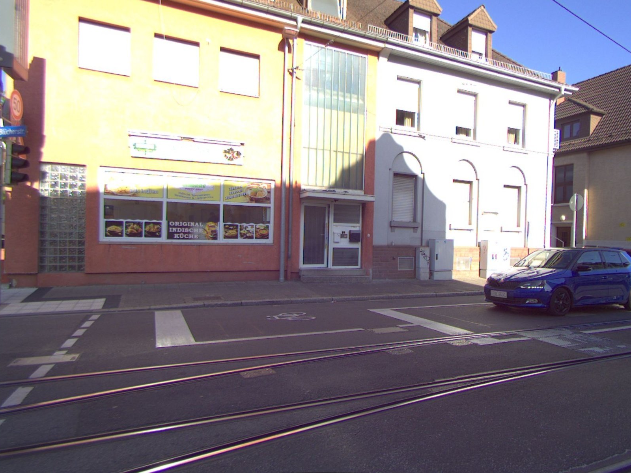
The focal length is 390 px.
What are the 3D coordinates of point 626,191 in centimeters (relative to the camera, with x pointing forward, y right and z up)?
(2104, 1721, 238)

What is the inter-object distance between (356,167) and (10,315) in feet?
31.4

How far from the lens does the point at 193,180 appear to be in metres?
10.9

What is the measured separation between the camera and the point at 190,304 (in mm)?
8537

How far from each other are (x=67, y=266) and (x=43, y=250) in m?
0.65

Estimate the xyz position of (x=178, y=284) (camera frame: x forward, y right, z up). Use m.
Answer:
(10.25, -3.58, -1.21)

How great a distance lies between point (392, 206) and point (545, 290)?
6.55m

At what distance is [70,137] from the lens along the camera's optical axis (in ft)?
31.8

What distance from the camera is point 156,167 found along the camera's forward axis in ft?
34.4

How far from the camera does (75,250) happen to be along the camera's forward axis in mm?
10019

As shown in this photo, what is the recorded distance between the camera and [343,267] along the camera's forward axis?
12380mm

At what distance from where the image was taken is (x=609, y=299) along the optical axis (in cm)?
842

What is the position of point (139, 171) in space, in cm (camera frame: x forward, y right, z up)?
(1036, -464, 164)

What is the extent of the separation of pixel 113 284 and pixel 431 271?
389 inches

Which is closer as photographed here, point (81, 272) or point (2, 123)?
point (2, 123)

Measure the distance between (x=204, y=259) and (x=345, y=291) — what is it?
402cm

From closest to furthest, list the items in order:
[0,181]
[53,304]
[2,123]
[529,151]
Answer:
[53,304] < [2,123] < [0,181] < [529,151]

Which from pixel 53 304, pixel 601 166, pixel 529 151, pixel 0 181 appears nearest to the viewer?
pixel 53 304

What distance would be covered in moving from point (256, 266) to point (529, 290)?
281 inches

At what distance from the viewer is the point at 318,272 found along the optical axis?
39.6 feet

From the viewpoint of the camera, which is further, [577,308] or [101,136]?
[101,136]

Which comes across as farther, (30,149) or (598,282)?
(30,149)

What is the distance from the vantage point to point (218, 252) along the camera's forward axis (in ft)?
36.4
